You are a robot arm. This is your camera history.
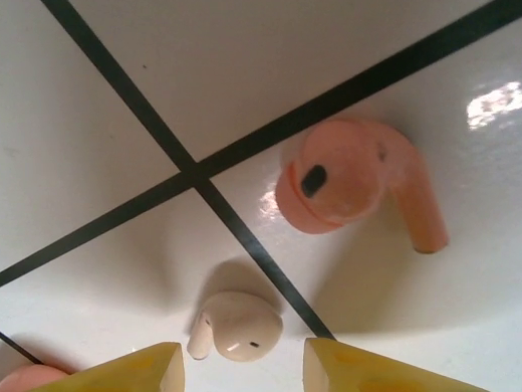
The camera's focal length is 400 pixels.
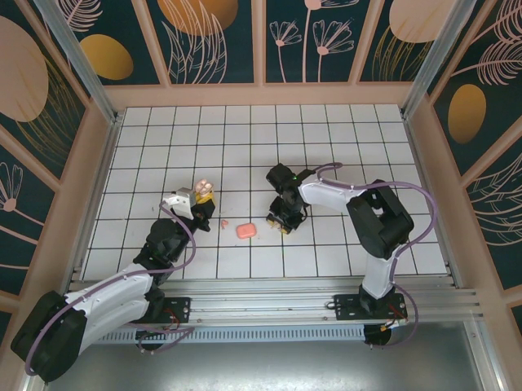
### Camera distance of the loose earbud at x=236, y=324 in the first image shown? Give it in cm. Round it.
9 cm

